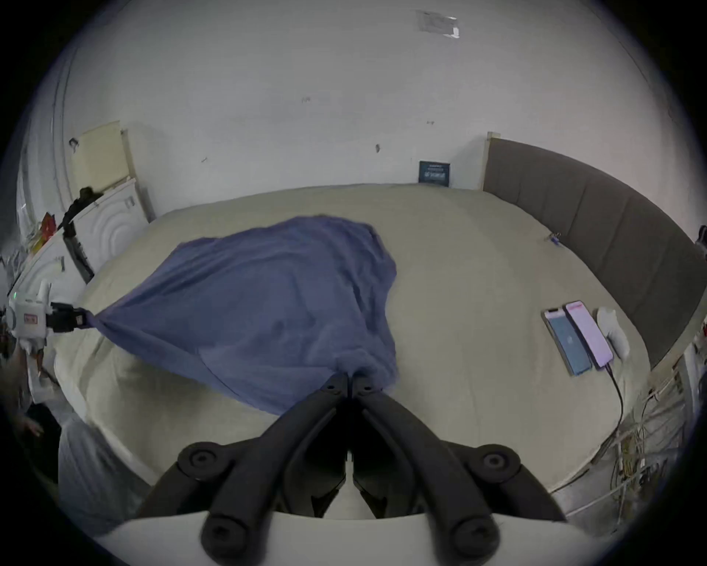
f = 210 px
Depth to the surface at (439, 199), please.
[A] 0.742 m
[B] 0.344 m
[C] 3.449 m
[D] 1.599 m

[A] 0.742 m

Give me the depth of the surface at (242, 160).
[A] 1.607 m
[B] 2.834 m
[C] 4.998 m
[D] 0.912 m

[D] 0.912 m

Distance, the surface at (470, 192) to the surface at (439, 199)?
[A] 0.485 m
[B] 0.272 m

[B] 0.272 m

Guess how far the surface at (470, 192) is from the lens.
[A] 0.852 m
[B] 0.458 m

[A] 0.852 m

